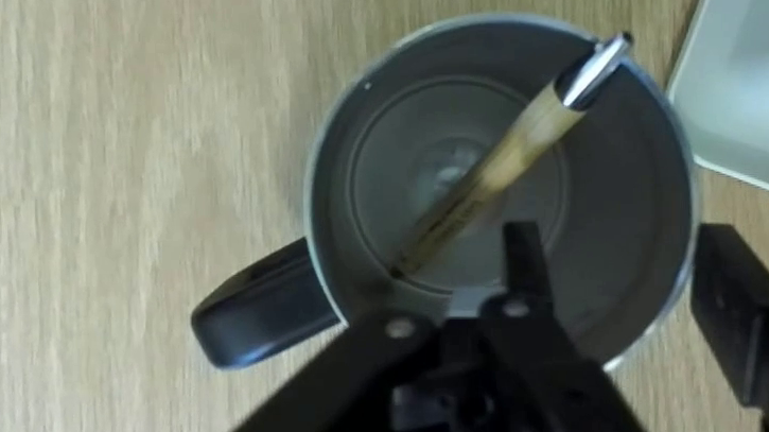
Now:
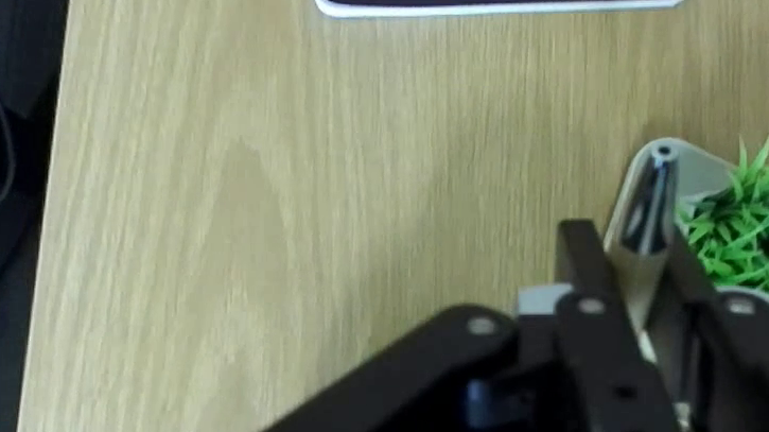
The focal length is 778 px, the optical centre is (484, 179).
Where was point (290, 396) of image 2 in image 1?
[283, 193]
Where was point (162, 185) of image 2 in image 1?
out of view
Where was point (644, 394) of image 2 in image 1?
on the gripper
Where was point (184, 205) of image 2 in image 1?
out of view
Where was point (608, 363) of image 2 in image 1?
on the gripper
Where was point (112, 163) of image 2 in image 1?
out of view
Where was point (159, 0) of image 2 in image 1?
out of view
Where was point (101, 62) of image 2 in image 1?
out of view
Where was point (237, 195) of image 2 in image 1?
out of view
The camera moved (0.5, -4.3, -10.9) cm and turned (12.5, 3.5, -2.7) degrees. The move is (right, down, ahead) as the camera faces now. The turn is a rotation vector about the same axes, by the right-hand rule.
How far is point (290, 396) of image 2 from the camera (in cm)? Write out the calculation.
Same point in image 1: (283, 193)
Lens distortion: small
Corrected for the turn = (283, 193) rotated by (-12.5, -3.5, 2.7) degrees = (220, 357)
Disparity in x = 220 − 290 = -70 px
Pixels from centre = 220 − 484 = -264 px
Depth = (focal length × move right − pixels from centre × move ahead) ÷ disparity = (778 × 0.5 − (-264) × (-10.9)) ÷ (-70) = (389 − 2877.6) ÷ (-70) = -2488.6 ÷ (-70) = 35.6 cm
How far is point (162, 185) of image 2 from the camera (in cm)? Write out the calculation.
Same point in image 1: out of view, so can't triangulate
Depth by eye ≈ 36.3 cm
